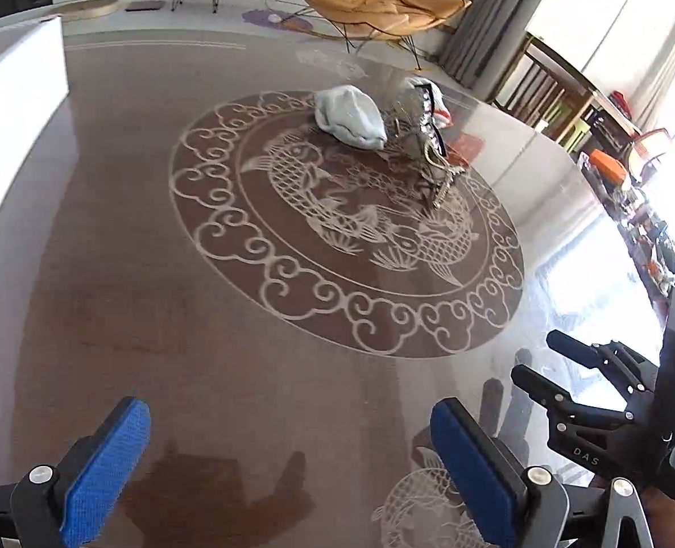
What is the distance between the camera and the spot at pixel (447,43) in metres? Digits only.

2.208

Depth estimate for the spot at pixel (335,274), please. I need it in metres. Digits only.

0.232

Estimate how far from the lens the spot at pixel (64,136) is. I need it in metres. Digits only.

0.218

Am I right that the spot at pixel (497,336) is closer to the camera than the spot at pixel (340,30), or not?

yes

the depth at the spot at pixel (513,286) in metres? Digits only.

0.301

